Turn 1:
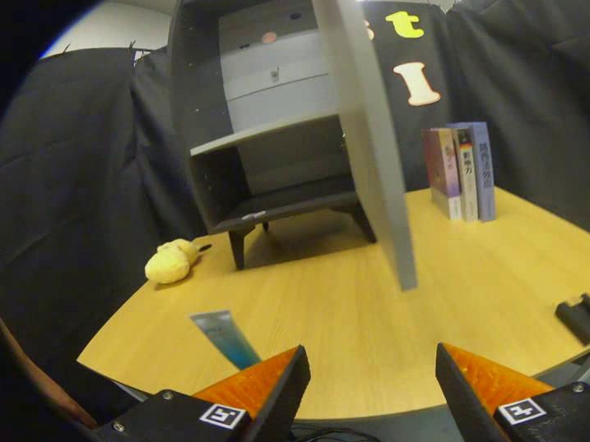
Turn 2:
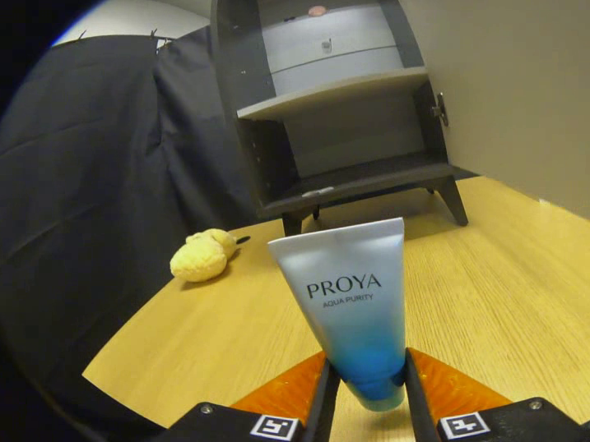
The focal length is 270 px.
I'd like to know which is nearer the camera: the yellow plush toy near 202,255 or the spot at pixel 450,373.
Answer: The closer one is the spot at pixel 450,373.
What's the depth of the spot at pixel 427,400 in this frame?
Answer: The spot at pixel 427,400 sits about 7.4 centimetres away.
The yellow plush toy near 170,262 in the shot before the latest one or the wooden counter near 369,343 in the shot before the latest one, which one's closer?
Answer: The wooden counter is nearer.
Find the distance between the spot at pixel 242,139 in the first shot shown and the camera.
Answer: It's about 56.0 centimetres away.
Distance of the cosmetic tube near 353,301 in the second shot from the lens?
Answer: Roughly 9.8 centimetres from the viewpoint.
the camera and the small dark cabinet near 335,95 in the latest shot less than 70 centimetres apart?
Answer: yes
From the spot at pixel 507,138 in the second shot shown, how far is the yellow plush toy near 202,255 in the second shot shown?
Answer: Estimated: 57.8 centimetres.
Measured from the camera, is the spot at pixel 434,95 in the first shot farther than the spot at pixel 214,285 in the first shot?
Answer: yes
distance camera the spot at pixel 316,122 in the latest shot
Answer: Depth: 64.8 centimetres.
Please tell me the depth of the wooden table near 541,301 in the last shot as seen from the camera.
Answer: About 17.6 centimetres from the camera.
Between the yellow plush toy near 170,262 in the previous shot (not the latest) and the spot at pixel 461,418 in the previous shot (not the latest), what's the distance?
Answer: Around 73.5 centimetres.
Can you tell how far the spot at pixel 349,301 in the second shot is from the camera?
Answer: Approximately 9.9 centimetres.
